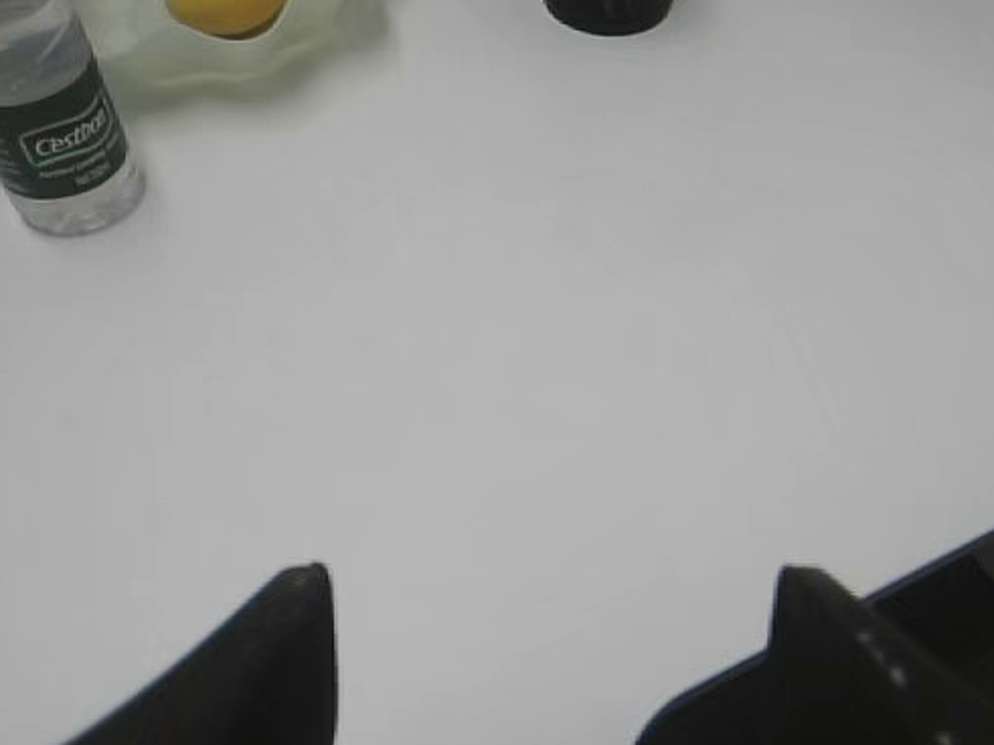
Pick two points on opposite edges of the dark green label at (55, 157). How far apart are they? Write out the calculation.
Real span ≈ 4.3 cm
Opposite edges: (38, 102), (68, 195)
Span in pixels = √((68 - 38)² + (195 - 102)²) = 98 px
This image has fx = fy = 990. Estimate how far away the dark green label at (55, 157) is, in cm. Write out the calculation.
Depth = focal length · real span / span in pixels = 990 · 4.3 / 98 = 43.4 cm
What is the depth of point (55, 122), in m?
0.419
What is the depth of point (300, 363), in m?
0.425
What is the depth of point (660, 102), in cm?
54.1
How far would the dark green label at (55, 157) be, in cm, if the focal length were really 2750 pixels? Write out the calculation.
Depth = focal length · real span / span in pixels = 2750 · 4.3 / 98 = 120.7 cm
